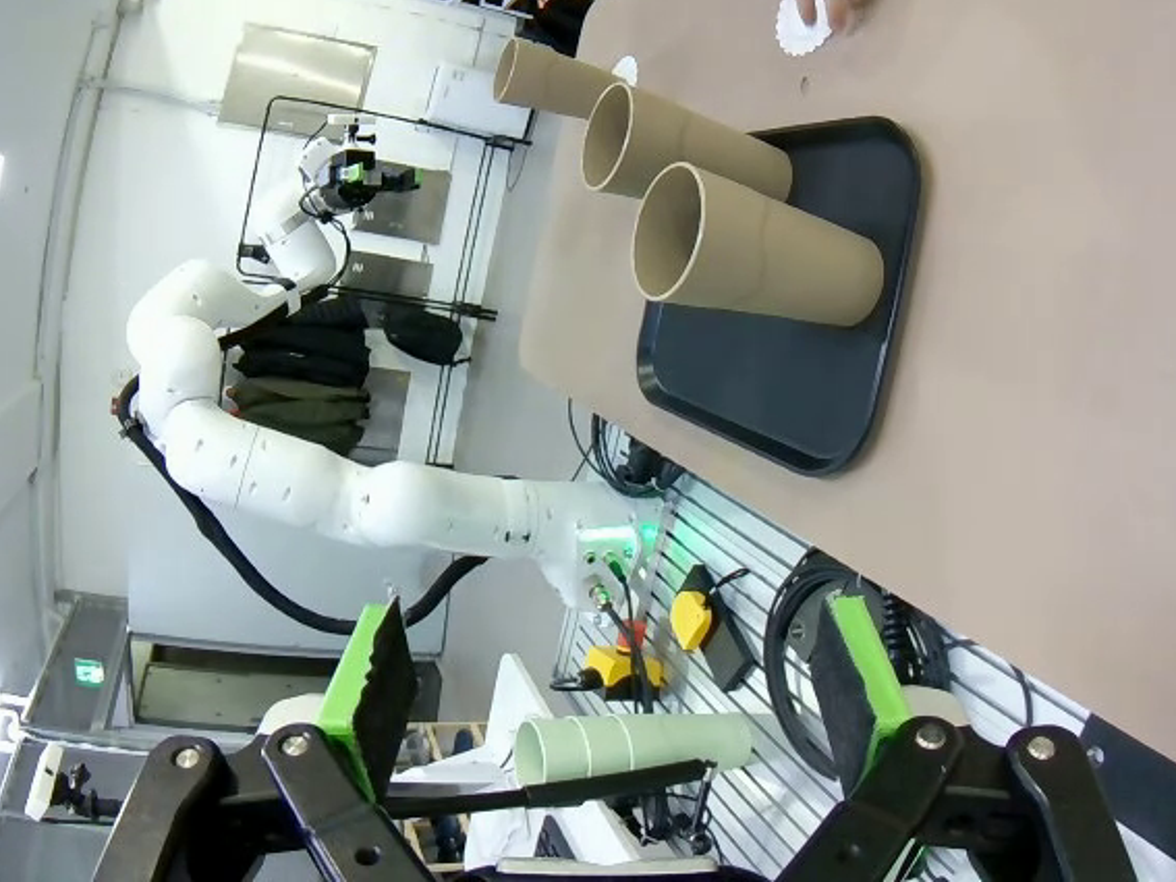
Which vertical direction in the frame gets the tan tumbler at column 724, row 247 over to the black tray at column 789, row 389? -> down
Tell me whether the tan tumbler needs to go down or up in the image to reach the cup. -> up
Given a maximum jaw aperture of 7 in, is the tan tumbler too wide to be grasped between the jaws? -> no
